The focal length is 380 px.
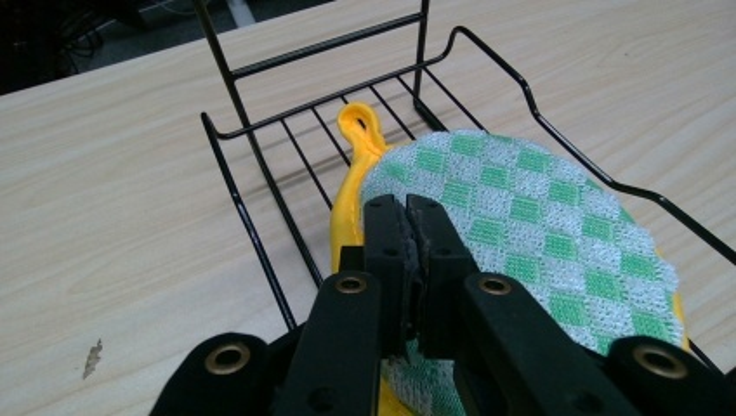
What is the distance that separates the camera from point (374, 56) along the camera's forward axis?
0.28 metres

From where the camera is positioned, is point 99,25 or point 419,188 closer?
point 419,188

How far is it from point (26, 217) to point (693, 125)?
0.40 meters

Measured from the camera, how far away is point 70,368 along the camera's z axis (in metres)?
0.17

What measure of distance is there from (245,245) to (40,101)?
0.659ft

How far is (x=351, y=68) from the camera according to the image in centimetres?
27.1

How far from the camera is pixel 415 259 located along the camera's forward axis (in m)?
0.09

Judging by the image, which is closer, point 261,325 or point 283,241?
point 261,325

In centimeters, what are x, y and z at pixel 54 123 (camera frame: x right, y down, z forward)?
(-20.9, -5.6, 24.9)

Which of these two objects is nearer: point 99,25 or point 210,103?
point 210,103

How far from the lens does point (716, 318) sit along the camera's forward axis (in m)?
0.17

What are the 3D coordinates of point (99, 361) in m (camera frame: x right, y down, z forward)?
(-0.120, 0.069, 0.167)

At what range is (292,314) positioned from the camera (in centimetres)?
17.6

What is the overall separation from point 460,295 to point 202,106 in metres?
0.24

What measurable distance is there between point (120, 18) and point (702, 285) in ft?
5.21

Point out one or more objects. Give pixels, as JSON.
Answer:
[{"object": "green-and-white checked cloth", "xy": [540, 227]}]

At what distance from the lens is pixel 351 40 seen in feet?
0.61

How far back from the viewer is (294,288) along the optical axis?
18.4 centimetres
